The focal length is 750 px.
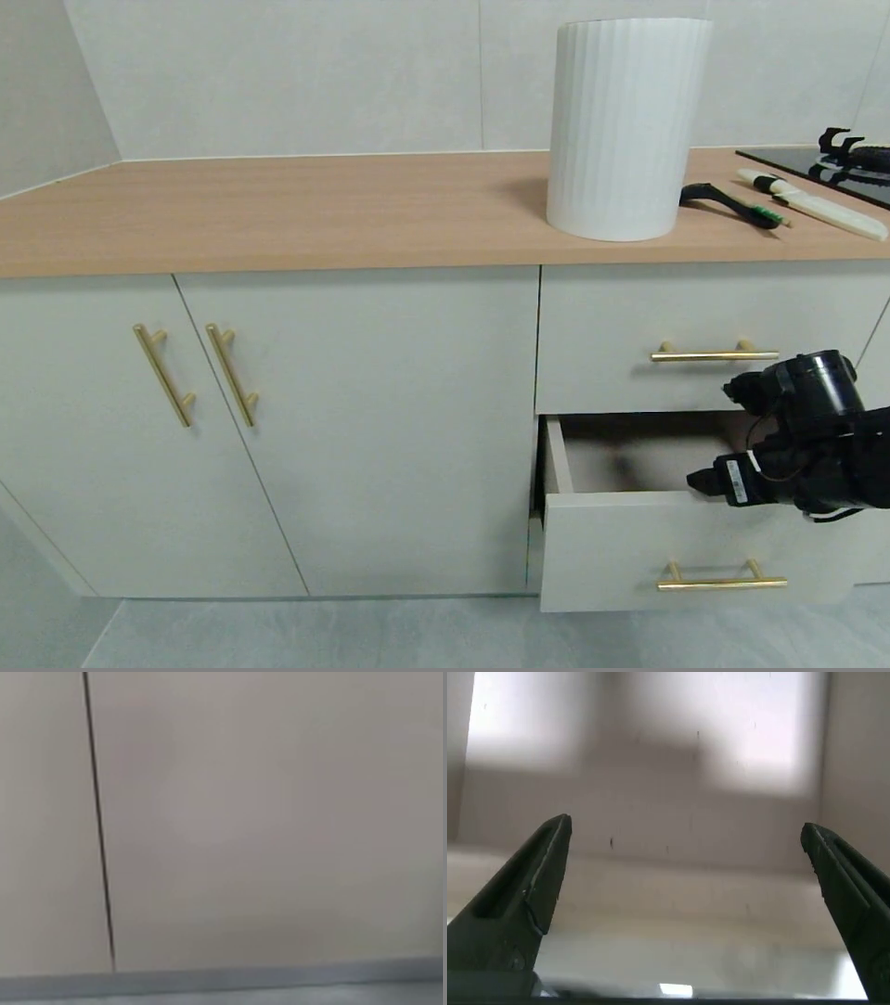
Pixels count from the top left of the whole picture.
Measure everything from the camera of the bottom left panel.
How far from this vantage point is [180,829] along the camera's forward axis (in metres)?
0.629

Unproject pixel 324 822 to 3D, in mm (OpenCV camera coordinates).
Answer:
(85, -13, 644)

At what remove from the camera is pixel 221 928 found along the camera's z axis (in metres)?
0.722

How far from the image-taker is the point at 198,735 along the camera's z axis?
565 mm

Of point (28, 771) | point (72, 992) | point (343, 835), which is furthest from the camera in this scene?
point (72, 992)

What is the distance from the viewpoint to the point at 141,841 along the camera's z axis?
631mm

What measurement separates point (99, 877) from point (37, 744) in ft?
0.495

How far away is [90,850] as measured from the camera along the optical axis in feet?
2.067

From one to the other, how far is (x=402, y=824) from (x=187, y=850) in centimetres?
18.6

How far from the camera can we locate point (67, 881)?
0.652 m

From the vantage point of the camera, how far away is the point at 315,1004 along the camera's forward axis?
86.4cm

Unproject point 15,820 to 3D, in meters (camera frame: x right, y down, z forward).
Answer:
(-0.169, -0.015, 0.595)

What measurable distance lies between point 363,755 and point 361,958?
10.26 inches

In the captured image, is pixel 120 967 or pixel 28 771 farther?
pixel 120 967

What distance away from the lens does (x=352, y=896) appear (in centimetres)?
71.3

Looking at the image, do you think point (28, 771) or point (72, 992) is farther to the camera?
point (72, 992)

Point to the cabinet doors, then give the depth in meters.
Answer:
(338, 687), 0.554 meters

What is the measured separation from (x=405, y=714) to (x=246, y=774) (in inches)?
5.00
